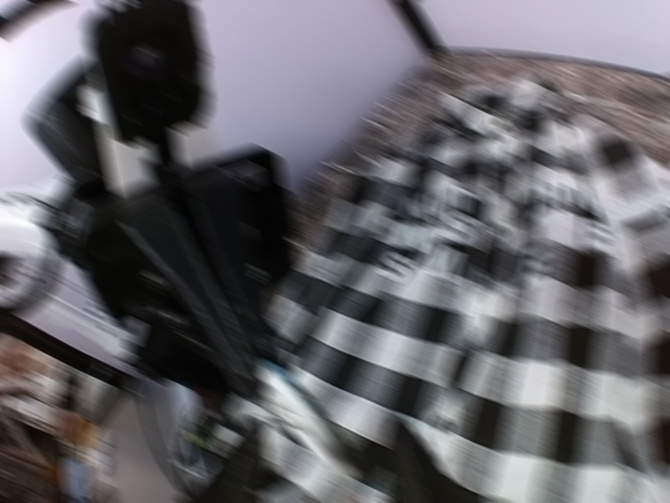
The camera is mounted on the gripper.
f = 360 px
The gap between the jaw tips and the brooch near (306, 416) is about 2cm.
